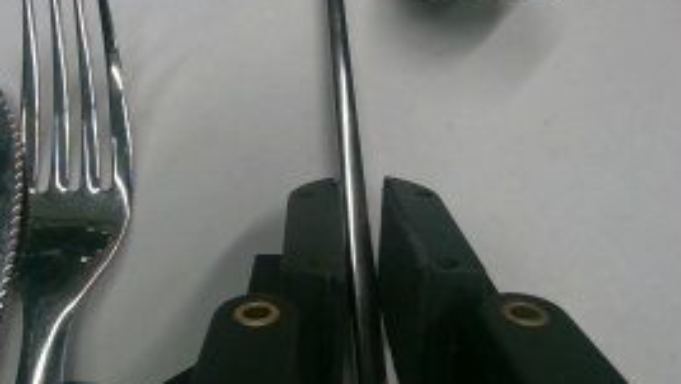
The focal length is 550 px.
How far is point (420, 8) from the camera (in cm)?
14.6
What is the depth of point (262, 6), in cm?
14.3
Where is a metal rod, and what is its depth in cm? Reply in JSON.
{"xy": [372, 380], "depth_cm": 8.7}
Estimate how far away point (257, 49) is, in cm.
13.7
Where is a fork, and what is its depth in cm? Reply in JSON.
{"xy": [74, 204], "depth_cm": 11.3}
